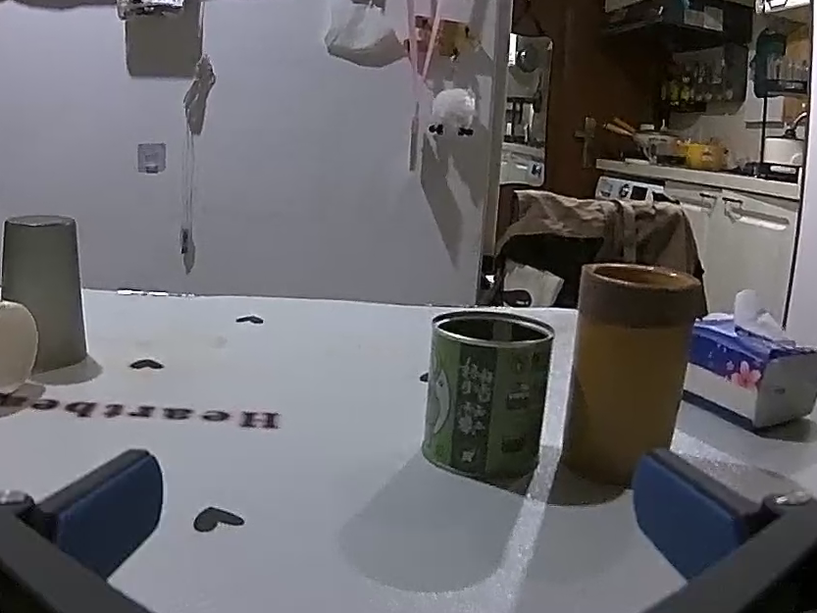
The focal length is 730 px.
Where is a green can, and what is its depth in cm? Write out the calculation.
Position in the image: (488, 357)
Endpoints: (428, 387), (545, 401)
Apparent size = √((545 − 428)² + (401 − 387)²) = 118 px
Real size ≈ 6.8 cm
Depth = focal length × real size / apparent size = 730 × 6.8 / 118 = 42.1 cm
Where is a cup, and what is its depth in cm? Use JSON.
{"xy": [636, 313], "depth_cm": 38.8}
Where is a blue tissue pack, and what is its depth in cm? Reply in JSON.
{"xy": [761, 380], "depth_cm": 47.5}
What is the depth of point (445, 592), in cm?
29.5
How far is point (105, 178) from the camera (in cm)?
133.7
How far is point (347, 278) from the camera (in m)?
1.433
